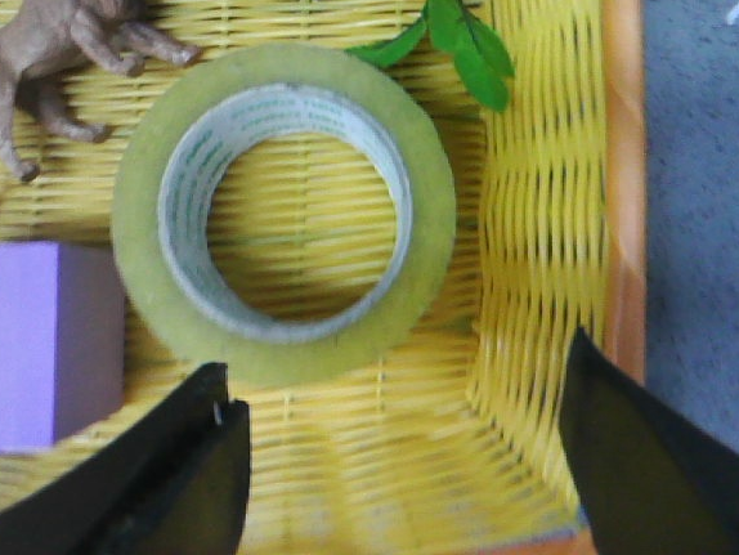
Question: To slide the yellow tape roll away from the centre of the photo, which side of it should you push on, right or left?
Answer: right

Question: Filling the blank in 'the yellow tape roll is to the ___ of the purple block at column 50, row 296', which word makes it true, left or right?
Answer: right

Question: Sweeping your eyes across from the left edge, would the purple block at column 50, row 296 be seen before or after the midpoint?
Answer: before

